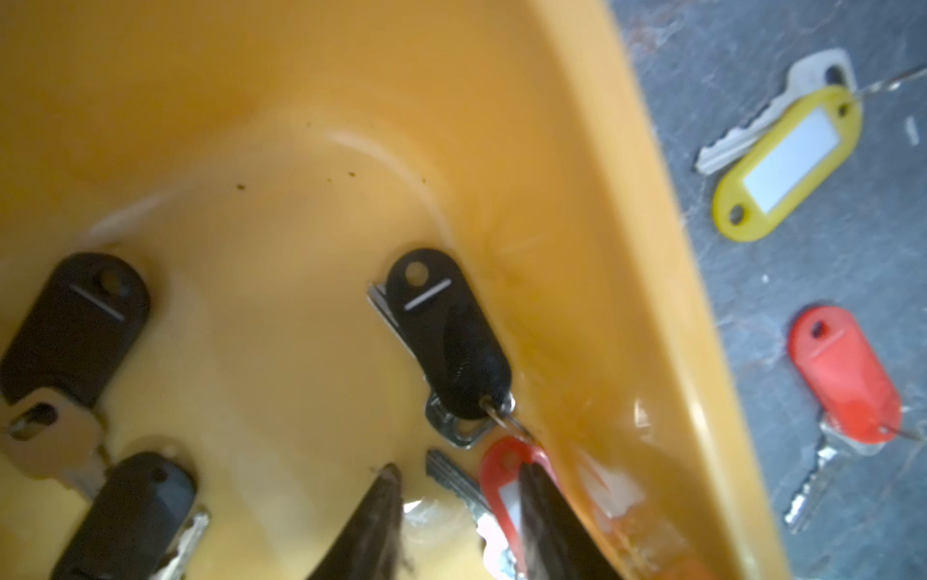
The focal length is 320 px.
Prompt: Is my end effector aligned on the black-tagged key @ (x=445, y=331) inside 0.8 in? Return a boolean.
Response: false

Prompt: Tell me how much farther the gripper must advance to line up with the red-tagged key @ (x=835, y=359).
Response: 22 mm forward.

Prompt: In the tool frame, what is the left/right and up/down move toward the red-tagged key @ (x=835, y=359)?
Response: It's 121 mm right and 23 mm up in the gripper's frame.

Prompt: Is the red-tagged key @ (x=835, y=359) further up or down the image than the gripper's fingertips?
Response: The red-tagged key @ (x=835, y=359) is further up in the image.

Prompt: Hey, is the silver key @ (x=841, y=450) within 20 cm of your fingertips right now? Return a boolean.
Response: true

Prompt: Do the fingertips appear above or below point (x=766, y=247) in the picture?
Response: The fingertips appear below point (x=766, y=247) in the picture.

